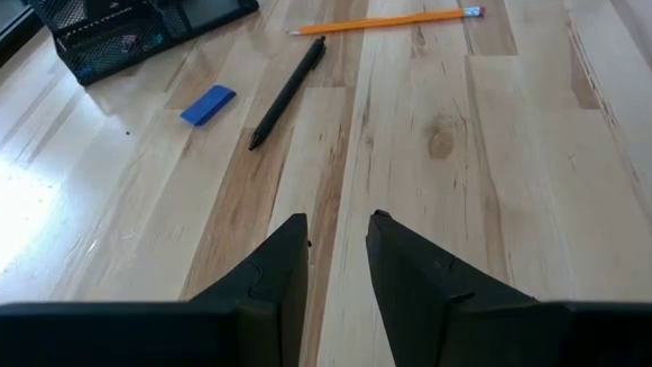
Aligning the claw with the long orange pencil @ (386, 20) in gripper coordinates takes 6.2 cm to the right and 7.0 cm up.
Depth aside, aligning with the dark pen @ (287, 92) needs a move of 3.0 cm to the left and 1.1 cm up.
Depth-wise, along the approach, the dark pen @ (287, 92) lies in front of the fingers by 21.0 cm.
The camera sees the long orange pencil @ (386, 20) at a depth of 34.7 cm.
